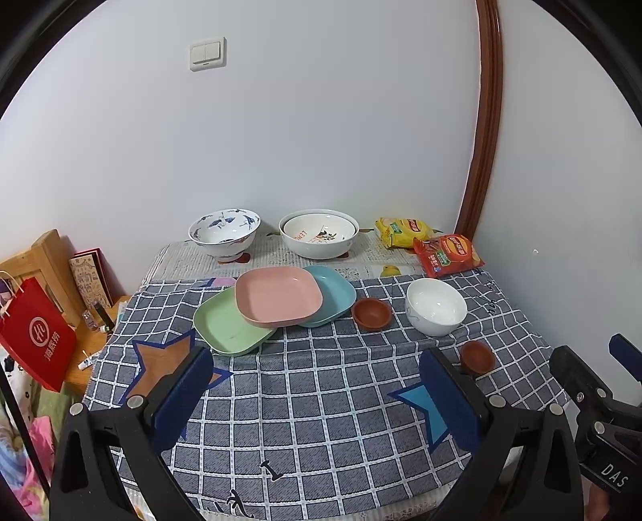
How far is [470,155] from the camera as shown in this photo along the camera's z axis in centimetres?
63.1

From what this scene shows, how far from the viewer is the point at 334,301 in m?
0.48

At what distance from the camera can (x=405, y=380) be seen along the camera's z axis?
34.8 cm

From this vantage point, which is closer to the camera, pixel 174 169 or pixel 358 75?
pixel 358 75

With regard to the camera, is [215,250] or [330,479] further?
[215,250]

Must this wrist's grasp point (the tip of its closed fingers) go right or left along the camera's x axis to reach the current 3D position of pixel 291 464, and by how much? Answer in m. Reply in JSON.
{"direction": "left", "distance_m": 0.031}

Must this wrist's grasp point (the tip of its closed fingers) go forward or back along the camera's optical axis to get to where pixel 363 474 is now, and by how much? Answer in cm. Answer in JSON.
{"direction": "forward", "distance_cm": 10.4}

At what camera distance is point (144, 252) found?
65.7 cm

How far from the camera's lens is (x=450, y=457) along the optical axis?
0.24m

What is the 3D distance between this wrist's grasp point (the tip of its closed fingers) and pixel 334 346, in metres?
0.28

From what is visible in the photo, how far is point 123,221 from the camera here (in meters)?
0.58

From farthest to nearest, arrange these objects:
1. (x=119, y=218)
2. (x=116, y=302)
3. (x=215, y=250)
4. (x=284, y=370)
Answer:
(x=116, y=302) > (x=119, y=218) > (x=215, y=250) > (x=284, y=370)

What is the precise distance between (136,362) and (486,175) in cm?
103.1

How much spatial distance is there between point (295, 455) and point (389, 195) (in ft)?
2.27

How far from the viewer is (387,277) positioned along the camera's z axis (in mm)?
547

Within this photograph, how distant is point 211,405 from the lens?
300mm

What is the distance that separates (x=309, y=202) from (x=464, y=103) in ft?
1.98

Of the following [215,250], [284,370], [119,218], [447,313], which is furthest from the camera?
[119,218]

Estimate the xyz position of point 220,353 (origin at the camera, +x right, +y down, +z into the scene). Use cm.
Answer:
(-15.1, 11.6, 35.3)

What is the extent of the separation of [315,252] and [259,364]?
11.11 inches

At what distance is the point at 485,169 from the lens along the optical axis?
611 mm

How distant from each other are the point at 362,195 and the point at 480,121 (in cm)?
49.4

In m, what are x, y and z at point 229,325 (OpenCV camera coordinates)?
(-0.159, 0.084, 0.423)

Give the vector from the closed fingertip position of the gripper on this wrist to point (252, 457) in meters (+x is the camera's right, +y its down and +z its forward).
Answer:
(-0.082, 0.194, 0.116)

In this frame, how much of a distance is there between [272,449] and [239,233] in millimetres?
535

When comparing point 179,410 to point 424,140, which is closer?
point 179,410

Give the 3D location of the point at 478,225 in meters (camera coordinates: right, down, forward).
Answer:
(0.569, -0.191, 0.725)
